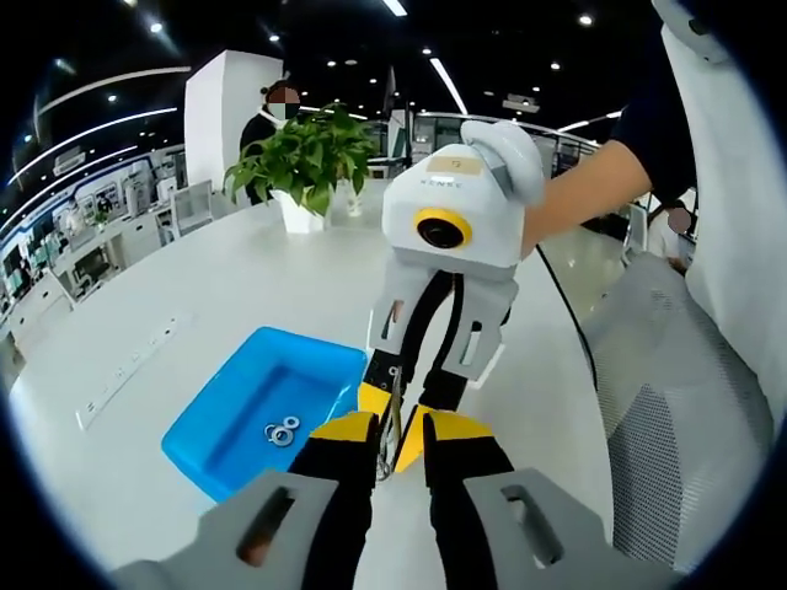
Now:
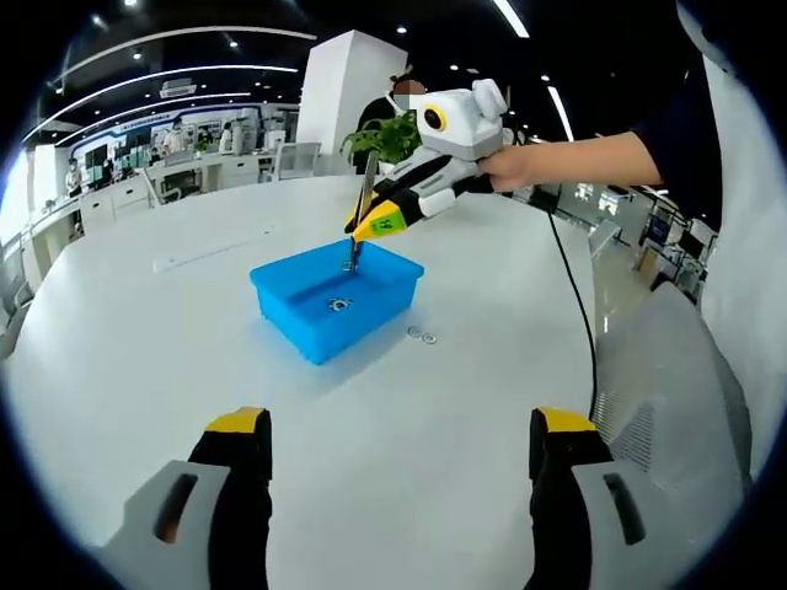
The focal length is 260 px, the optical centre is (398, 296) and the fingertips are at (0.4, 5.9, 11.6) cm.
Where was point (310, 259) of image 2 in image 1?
[227, 378]
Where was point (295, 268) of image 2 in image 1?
[211, 402]
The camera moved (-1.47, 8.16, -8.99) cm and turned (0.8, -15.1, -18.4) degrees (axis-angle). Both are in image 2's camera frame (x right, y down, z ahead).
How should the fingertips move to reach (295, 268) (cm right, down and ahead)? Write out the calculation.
In image 1: (211, 402)
Lens distortion: too large to triangulate
Estimated depth ≈ 29.0 cm
Right of the camera ≈ -12.2 cm
Down from the camera ≈ -3.3 cm
From the fingertips = (right, down, depth) − fingertips = (-12.2, -3.3, 29.0) − (0.4, 5.9, 11.6) = (-12.6, -9.2, 17.4) cm
Between the fingers? no
